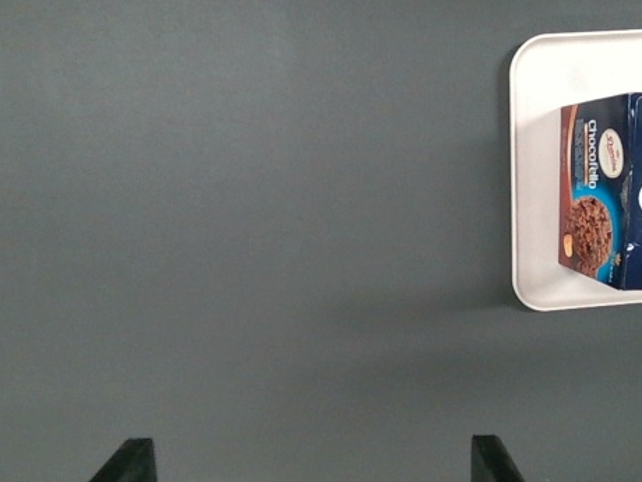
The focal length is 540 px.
To aim directly at the box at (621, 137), the end effector must shift, in its own camera frame, up.
The fingertips would draw level with the box after a forward move of 22.3cm.
Relative to my fingers, the box is on my right.
